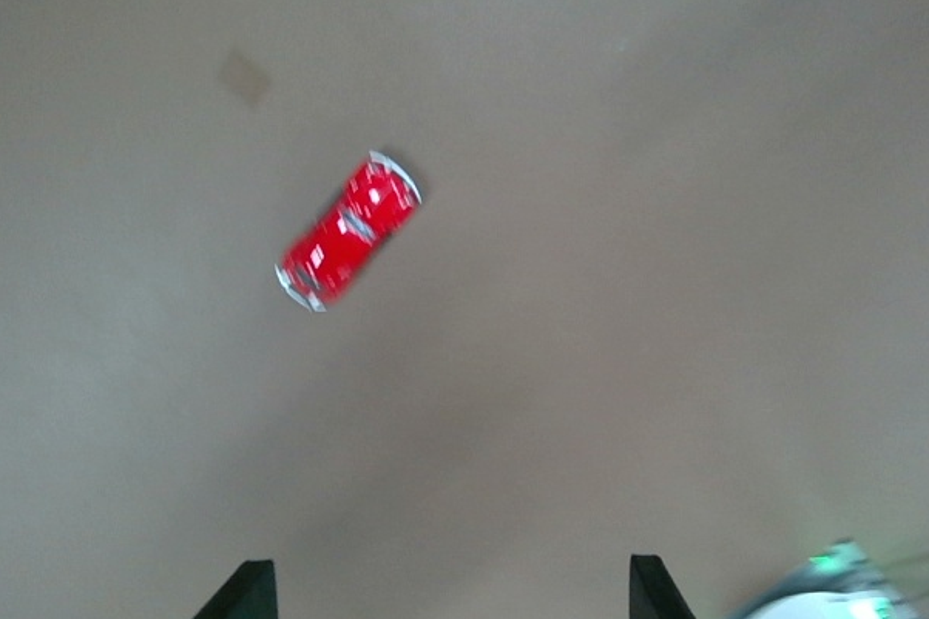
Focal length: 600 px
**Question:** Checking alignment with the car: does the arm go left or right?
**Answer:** left

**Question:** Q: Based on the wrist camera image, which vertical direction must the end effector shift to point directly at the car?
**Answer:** up

